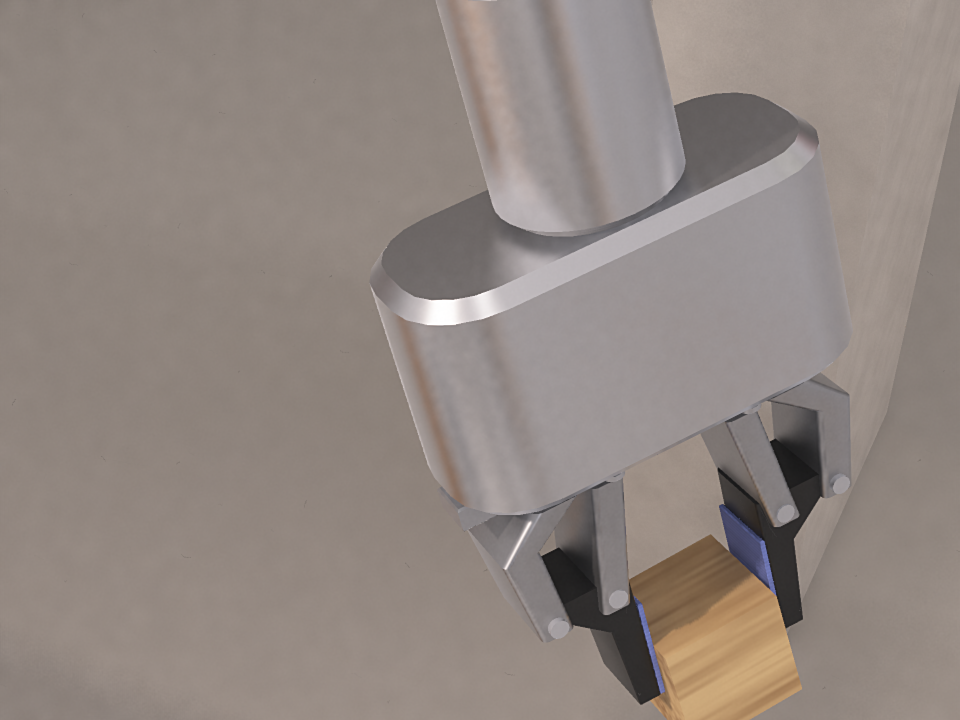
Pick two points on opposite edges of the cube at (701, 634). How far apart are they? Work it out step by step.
Physical span: about 3.1 cm
Endpoints: (654, 648), (780, 612)
Span in pixels = sqrt((780 - 654)^2 + (648 - 612)^2) = 131 px
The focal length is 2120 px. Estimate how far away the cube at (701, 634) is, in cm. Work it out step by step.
Distance = focal length * physical span / span in pixels = 2120 * 3.1 / 131 = 50.2 cm
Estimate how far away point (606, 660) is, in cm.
50.0
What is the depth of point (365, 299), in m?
2.102
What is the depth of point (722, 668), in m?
0.489
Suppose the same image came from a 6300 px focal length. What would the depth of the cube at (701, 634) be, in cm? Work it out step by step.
Distance = focal length * physical span / span in pixels = 6300 * 3.1 / 131 = 149.1 cm
